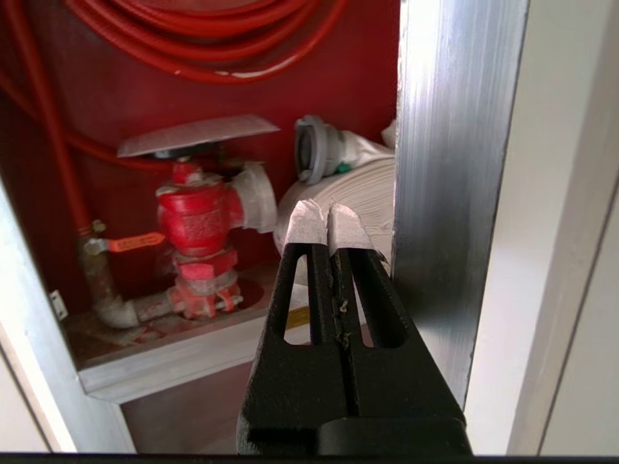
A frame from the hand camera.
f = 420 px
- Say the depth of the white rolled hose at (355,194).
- 675 mm.
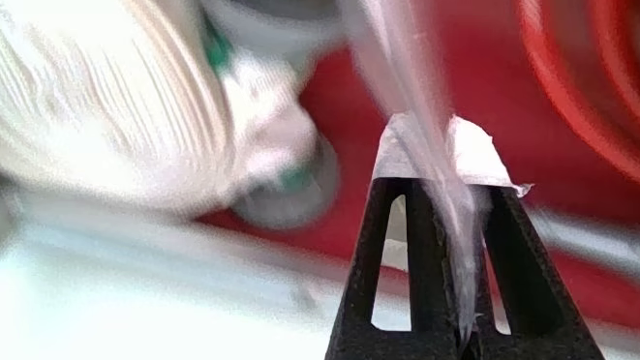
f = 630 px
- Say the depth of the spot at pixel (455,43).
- 442 mm.
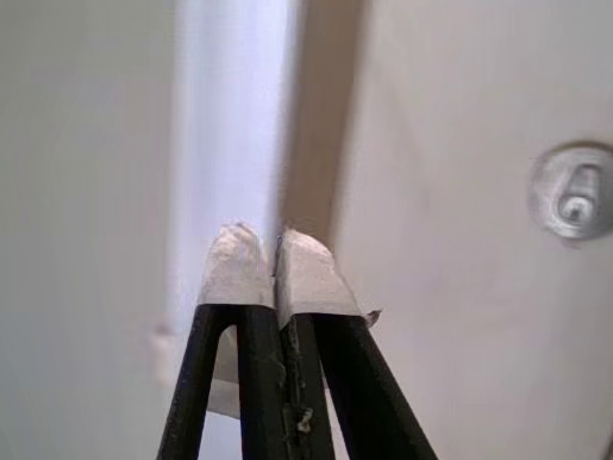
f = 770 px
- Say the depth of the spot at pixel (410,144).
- 425 mm.
